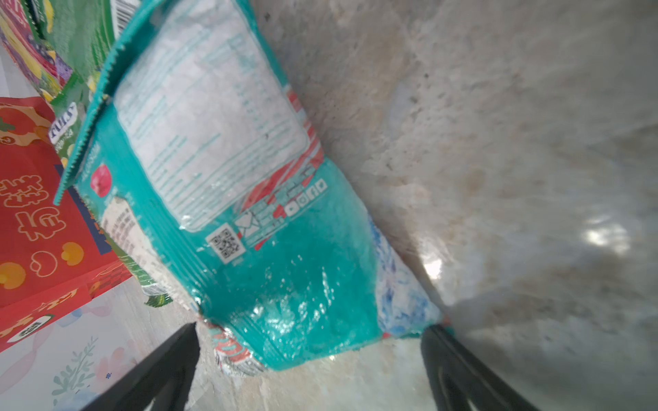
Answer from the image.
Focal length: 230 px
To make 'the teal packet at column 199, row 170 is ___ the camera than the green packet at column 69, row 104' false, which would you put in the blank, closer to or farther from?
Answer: farther from
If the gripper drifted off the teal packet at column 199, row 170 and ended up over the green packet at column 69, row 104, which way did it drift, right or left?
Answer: left
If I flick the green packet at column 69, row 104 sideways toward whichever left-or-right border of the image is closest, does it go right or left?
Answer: left
